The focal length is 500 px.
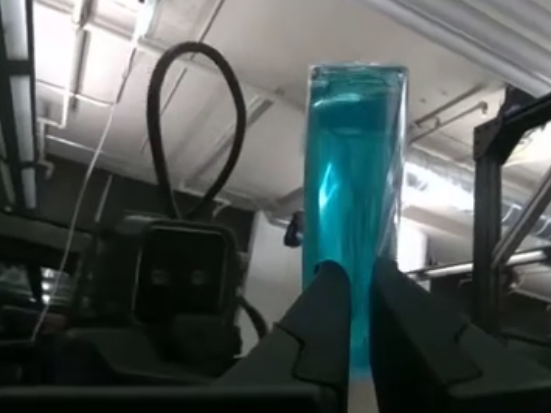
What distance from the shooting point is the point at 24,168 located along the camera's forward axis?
9.969 ft

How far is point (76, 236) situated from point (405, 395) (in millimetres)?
5138

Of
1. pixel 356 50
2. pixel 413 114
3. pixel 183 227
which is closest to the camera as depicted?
pixel 183 227

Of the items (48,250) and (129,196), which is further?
(129,196)

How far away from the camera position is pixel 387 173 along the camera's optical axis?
9.9 centimetres

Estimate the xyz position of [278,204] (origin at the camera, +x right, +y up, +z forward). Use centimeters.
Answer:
(4.3, 2.7, 545.4)

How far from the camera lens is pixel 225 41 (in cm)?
295.4

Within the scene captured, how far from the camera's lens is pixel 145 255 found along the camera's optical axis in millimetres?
228

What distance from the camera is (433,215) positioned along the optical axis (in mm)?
4126

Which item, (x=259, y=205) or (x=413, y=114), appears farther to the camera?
(x=259, y=205)

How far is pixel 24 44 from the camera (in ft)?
5.751

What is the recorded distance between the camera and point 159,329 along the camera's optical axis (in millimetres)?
225

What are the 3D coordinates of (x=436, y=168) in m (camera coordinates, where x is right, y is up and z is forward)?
(1.146, 0.269, 3.487)

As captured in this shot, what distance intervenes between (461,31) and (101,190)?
4.149m

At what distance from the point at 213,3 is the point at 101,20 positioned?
69.6cm

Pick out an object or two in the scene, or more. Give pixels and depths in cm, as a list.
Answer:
- teal bottle (356,247): 10.0 cm

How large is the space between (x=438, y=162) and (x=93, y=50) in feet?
7.927

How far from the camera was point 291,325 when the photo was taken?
0.075 meters
